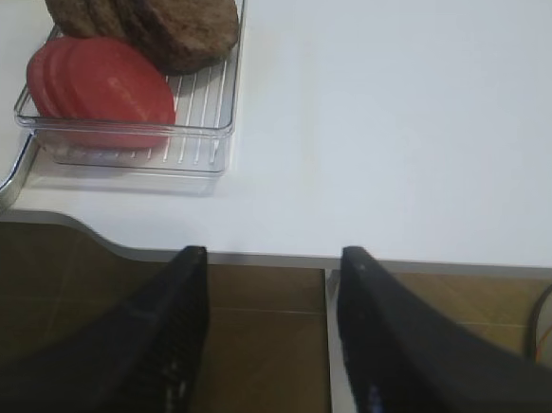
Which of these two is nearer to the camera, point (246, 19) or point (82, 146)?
point (82, 146)

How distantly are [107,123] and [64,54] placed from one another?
5.8 cm

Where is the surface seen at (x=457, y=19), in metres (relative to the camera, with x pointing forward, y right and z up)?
(0.452, 0.179, 0.185)

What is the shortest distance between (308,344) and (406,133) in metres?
0.774

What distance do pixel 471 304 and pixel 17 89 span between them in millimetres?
1043

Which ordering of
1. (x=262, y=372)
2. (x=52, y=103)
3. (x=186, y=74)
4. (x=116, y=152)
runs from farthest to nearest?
1. (x=262, y=372)
2. (x=186, y=74)
3. (x=116, y=152)
4. (x=52, y=103)

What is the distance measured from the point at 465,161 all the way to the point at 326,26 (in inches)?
7.32

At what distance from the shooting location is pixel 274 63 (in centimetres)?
39.8

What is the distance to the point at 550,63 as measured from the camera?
423mm

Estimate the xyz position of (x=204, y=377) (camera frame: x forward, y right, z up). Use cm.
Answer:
(99.8, -15.1, -36.0)

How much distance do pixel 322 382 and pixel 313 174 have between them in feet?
2.567

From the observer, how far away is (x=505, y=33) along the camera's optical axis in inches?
17.50

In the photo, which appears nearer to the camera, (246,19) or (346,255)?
(346,255)

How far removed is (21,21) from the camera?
40.1cm

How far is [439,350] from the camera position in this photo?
71mm

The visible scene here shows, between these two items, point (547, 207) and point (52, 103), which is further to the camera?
point (547, 207)

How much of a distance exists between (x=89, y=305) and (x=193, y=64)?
32.75 inches

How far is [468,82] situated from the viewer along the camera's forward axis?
0.401 m

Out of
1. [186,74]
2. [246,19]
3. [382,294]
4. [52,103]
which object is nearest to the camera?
[382,294]

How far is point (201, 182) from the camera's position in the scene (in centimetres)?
32.5

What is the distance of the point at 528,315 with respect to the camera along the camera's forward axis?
1.094 m

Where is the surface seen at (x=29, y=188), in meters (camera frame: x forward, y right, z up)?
(0.310, -0.163, 0.012)

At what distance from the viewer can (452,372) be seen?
0.063 meters
